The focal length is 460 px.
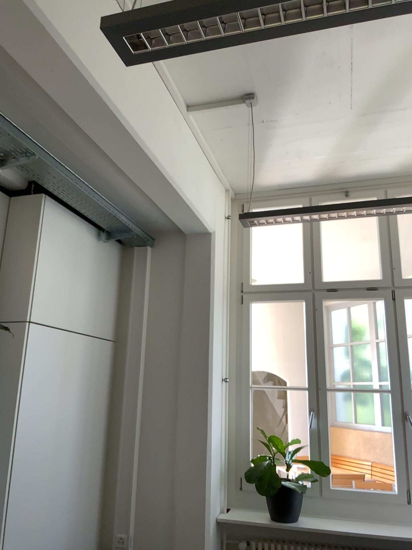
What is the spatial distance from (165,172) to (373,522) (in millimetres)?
2866

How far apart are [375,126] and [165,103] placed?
57.5 inches

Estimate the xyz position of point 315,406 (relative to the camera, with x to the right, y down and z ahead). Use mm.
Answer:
(869, 1077, 3623)

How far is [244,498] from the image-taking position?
144 inches

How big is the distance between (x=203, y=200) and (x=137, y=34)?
7.88ft

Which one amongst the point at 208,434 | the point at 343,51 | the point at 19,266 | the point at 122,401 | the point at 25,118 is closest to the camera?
the point at 25,118

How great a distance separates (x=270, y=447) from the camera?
355 centimetres

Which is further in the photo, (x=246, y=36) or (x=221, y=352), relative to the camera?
(x=221, y=352)

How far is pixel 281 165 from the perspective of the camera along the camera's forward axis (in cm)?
372

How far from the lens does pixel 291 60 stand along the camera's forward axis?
2543 millimetres

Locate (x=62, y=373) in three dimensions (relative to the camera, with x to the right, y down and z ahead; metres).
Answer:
(-0.93, 0.68, 3.00)

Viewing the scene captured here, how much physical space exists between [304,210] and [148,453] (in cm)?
211

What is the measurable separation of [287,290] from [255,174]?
1.03 m

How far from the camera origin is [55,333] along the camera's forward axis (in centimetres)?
295

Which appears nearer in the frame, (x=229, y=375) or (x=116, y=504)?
(x=116, y=504)

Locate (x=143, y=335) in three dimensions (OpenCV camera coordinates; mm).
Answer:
(-489, 526, 3668)

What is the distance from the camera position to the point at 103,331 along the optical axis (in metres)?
3.59

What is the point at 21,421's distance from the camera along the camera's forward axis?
2619mm

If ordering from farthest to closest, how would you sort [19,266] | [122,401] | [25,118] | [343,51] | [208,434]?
1. [122,401]
2. [208,434]
3. [19,266]
4. [343,51]
5. [25,118]

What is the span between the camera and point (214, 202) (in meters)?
3.82

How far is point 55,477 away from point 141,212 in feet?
6.07

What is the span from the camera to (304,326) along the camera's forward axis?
12.6 feet
